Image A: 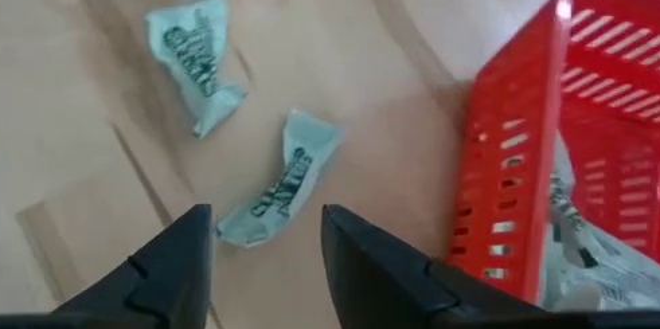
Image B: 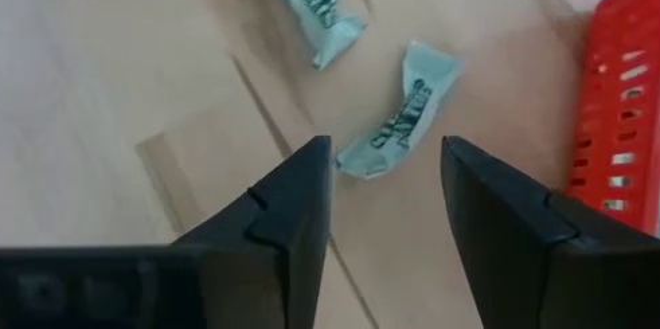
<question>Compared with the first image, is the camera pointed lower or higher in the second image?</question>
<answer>lower</answer>
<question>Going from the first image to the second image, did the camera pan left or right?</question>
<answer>left</answer>
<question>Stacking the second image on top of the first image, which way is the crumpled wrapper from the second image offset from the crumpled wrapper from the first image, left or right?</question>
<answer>right</answer>
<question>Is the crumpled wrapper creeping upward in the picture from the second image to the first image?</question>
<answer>no</answer>
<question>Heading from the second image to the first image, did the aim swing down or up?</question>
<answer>up</answer>
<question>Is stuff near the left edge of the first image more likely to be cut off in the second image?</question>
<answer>no</answer>
